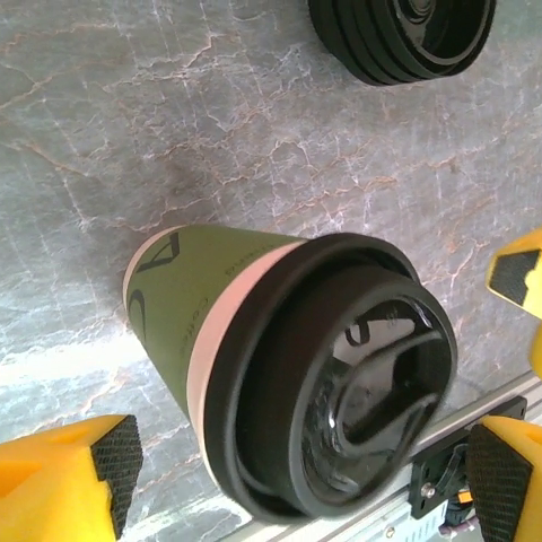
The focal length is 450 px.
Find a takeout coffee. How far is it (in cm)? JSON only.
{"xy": [305, 352], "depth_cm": 10.4}
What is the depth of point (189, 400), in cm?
11.6
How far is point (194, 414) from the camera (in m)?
0.113
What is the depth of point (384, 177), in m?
0.291
